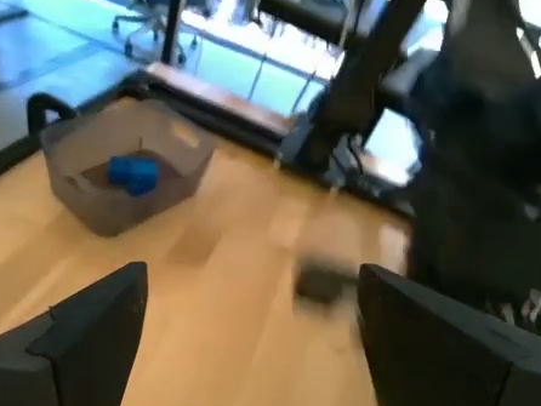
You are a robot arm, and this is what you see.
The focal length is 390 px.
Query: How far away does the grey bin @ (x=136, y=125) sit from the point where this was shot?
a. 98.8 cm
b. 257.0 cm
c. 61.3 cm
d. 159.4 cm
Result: c
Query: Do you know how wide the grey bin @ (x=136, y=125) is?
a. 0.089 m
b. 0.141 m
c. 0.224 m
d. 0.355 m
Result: c
